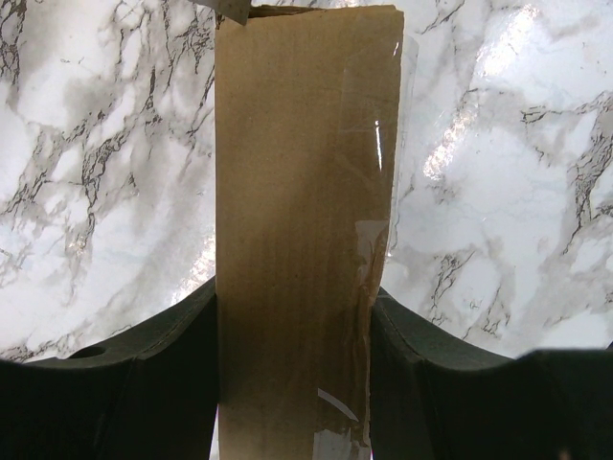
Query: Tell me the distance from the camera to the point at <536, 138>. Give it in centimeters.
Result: 20.1
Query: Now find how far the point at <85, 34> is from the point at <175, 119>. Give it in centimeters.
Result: 6.0
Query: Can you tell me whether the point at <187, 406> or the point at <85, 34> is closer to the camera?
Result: point at <187, 406>
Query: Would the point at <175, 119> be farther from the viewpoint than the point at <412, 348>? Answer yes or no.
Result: yes
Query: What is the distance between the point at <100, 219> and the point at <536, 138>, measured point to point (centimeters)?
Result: 24.2
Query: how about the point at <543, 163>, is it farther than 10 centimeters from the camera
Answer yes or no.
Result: yes
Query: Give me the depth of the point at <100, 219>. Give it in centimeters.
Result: 20.4
